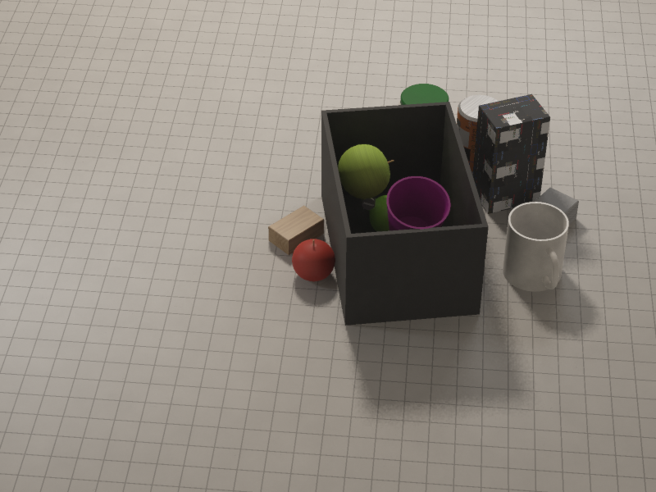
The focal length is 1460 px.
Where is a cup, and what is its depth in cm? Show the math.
Pixel: (416, 204)
Edge pixels: (387, 204), (449, 200)
Apparent size = √((449 − 387)² + (204 − 200)²) = 62 px
Real size ≈ 8.9 cm
Depth = focal length × real size / apparent size = 1460 × 8.9 / 62 = 209.6 cm
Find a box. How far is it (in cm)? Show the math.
Pixel: (510, 152)
Edge pixels: (505, 209), (515, 98)
Apparent size = √((515 − 505)² + (209 − 98)²) = 111 px
Real size ≈ 18.2 cm
Depth = focal length × real size / apparent size = 1460 × 18.2 / 111 = 239.4 cm
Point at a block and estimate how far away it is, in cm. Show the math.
Pixel: (295, 229)
Edge pixels: (273, 244), (319, 215)
Apparent size = √((319 − 273)² + (244 − 215)²) = 54 px
Real size ≈ 8.5 cm
Depth = focal length × real size / apparent size = 1460 × 8.5 / 54 = 229.8 cm
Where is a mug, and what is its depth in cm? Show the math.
Pixel: (533, 255)
Edge pixels: (528, 290), (541, 203)
Apparent size = √((541 − 528)² + (290 − 203)²) = 88 px
Real size ≈ 13.3 cm
Depth = focal length × real size / apparent size = 1460 × 13.3 / 88 = 220.7 cm
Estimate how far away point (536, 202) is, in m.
2.19
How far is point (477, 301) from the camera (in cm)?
214.0
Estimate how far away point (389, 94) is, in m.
2.58
